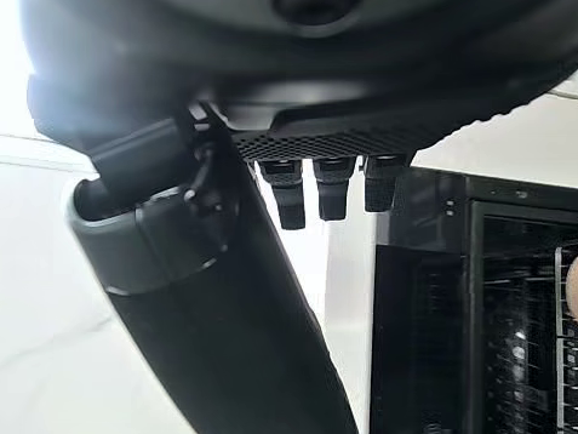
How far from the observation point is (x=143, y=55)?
49 mm

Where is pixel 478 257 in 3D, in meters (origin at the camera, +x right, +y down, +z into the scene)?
(0.173, 0.038, 0.334)

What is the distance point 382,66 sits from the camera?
5.2 centimetres

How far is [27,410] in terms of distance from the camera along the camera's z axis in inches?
16.75

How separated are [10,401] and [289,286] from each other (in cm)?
53.6

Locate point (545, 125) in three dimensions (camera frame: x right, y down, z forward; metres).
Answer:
(0.249, -0.088, 0.365)

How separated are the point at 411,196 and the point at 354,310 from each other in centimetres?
12.2

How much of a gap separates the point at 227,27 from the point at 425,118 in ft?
0.113

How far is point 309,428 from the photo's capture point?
0.241 ft

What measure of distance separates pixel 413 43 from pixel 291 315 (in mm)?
48

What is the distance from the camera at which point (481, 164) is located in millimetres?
346

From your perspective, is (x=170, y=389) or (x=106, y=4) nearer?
(x=106, y=4)

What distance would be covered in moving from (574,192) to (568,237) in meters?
0.044

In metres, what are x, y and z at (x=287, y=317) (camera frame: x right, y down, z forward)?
(0.000, 0.019, 0.067)

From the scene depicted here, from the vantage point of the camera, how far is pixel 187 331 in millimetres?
60

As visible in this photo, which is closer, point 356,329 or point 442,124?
point 442,124

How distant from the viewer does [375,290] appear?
303mm

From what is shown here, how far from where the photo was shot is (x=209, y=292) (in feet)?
0.192

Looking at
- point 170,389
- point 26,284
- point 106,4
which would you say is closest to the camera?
point 106,4

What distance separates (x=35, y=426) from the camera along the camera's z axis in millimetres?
423

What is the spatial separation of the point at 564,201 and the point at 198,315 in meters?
0.404

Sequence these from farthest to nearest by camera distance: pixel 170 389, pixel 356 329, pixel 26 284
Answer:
pixel 26 284 > pixel 356 329 > pixel 170 389

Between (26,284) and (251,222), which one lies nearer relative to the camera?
(251,222)
